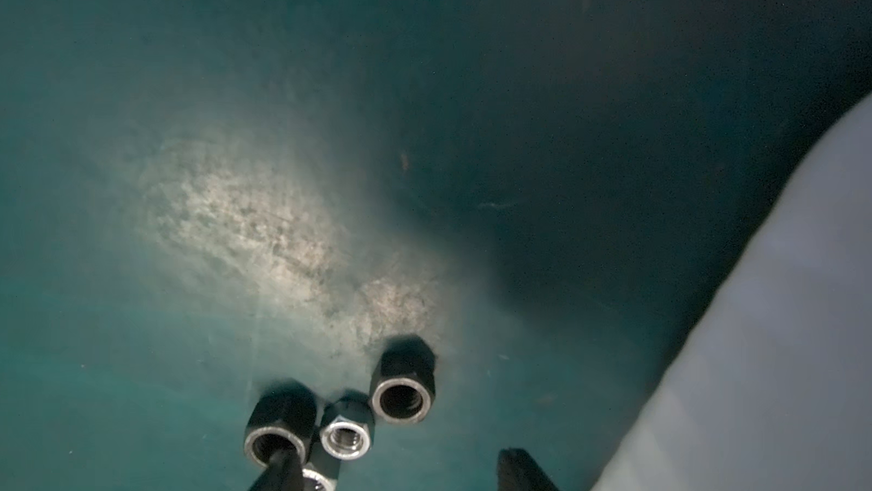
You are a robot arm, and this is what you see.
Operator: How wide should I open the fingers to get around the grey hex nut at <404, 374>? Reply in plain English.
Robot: About 0.022 m, judging by the image.
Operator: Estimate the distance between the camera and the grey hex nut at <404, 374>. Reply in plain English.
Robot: I'd estimate 0.121 m.
